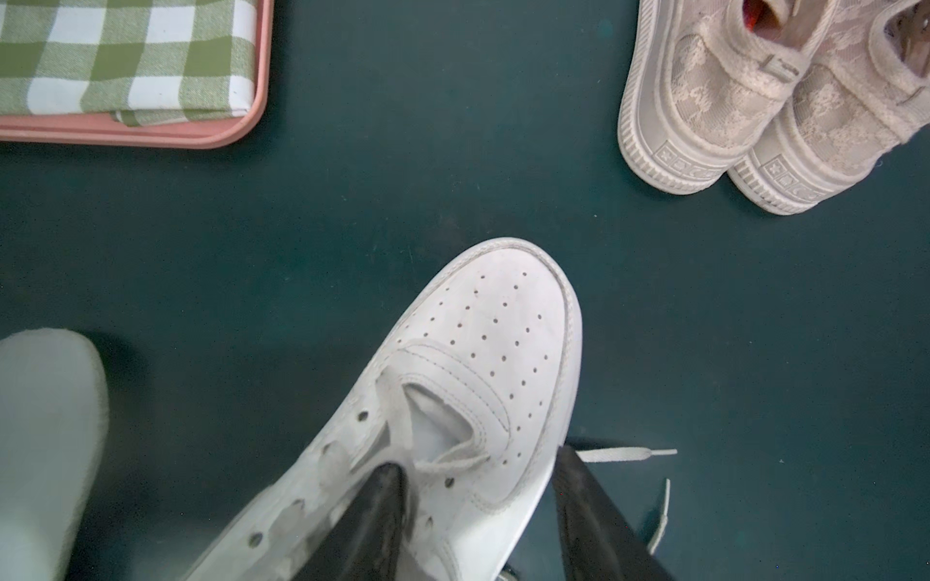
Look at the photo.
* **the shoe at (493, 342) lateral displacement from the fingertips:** Right: 1.0 centimeters
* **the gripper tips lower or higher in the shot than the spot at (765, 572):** Higher
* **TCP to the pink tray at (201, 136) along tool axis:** 14.1 centimeters
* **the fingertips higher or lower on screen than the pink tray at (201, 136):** Lower
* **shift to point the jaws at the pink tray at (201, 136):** Left: 15.7 centimeters, up: 7.6 centimeters
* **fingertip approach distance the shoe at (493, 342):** 6.0 centimeters
